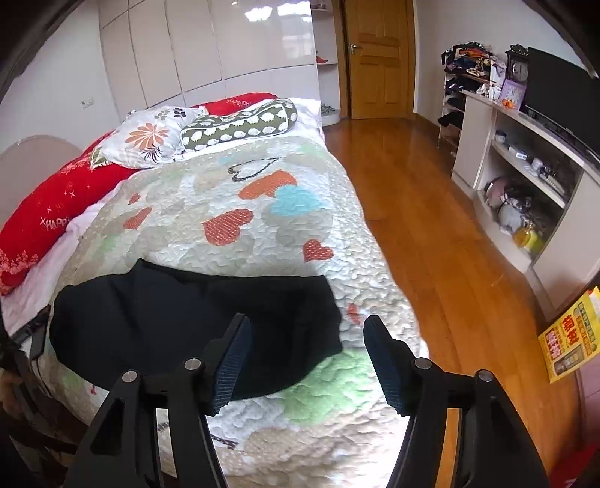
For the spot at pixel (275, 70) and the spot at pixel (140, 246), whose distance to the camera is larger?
the spot at pixel (275, 70)

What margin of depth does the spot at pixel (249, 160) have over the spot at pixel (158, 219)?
11.4 cm

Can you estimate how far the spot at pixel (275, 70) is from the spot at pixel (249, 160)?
176.7 cm

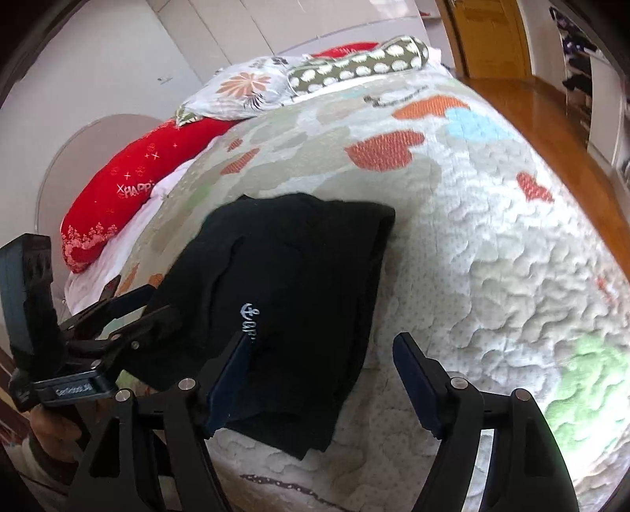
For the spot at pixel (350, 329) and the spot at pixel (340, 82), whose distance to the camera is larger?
the spot at pixel (340, 82)

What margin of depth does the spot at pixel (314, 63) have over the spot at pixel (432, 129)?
28.8 cm

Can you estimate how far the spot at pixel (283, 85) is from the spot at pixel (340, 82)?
24.3 cm

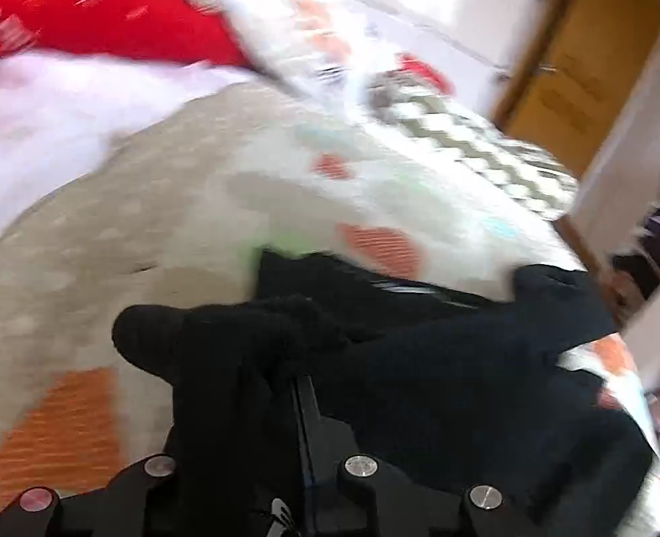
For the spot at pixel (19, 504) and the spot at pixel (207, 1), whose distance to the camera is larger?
the spot at pixel (207, 1)

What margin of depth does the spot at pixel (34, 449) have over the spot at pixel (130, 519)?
7.9 cm

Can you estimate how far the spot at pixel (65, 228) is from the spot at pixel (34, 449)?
16.0 cm

